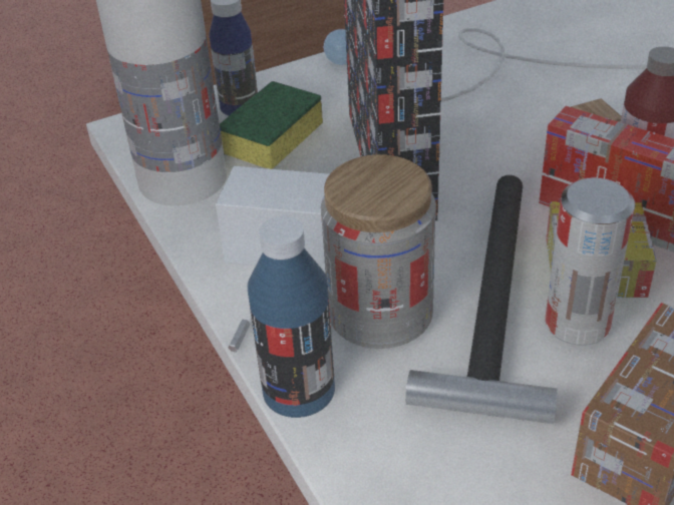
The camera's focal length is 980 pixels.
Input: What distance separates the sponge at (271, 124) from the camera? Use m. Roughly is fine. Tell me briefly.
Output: Approximately 0.98 m.
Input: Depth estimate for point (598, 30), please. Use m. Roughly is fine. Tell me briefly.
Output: Point (598, 30) sits about 1.17 m away.
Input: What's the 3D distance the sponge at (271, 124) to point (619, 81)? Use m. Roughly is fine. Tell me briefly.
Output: Best guess: 0.40 m.
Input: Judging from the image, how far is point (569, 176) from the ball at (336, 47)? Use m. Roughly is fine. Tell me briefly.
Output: About 0.35 m, straight-line.
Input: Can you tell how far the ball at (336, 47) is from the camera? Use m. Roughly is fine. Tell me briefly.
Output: Roughly 1.10 m from the viewpoint.
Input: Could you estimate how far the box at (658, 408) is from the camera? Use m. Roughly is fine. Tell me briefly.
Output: Approximately 0.64 m.
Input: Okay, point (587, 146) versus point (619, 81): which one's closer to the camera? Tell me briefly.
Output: Point (587, 146) sits closer.
